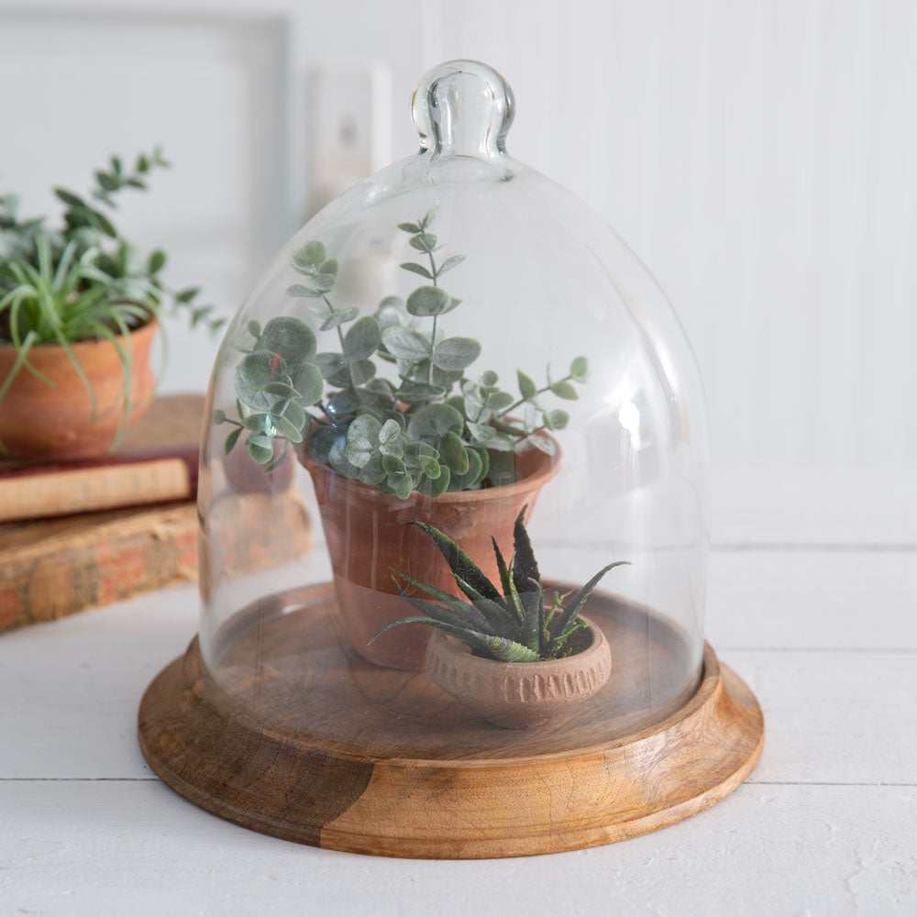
### In three-dimensional space, how far apart are the glass cloche near 454,524 and the round wooden tray near 441,754? Report lengths in centimeters.
10.5

### Guess the length of the glass cloche. Report lengths in centimeters.
36.4

### What would the round wooden tray measure tip to tip? Report lengths in centimeters.
26.6

### how wide would u say the glass cloche is
Report lengths in centimeters.
23.3

### Hey, how wide's the terracotta pot near 411,550? Report lengths in centimeters.
11.7

